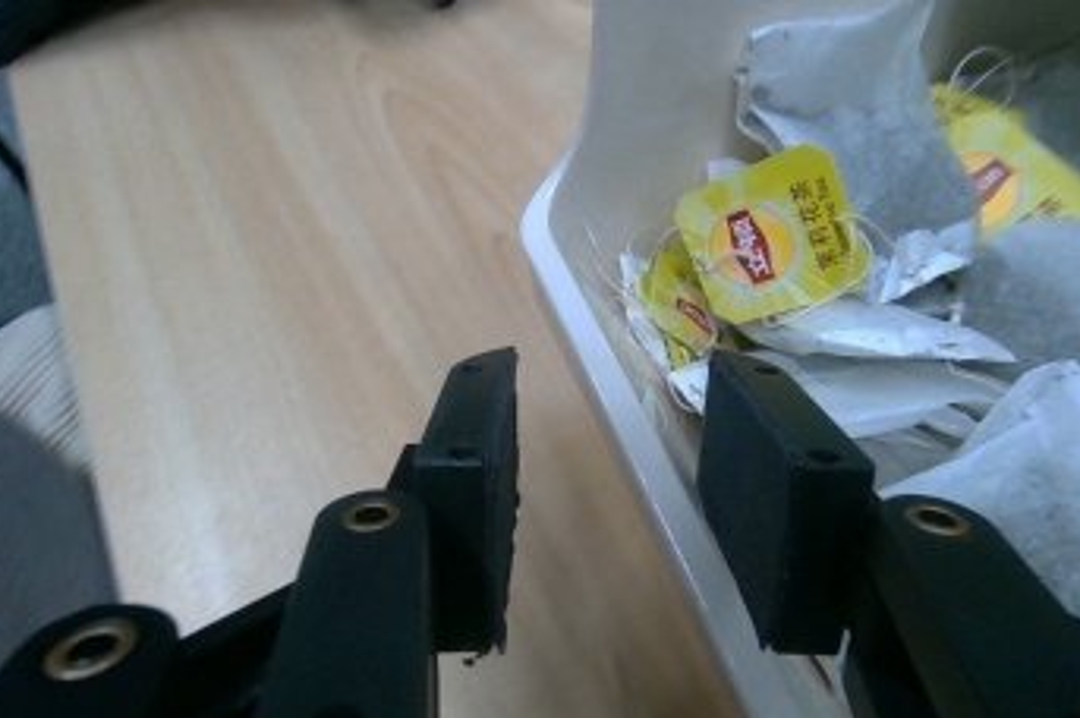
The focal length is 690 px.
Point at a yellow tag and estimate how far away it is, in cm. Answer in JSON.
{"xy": [763, 228], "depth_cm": 13.8}
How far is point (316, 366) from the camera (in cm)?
18.7
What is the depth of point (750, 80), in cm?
14.1
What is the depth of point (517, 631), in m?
0.147
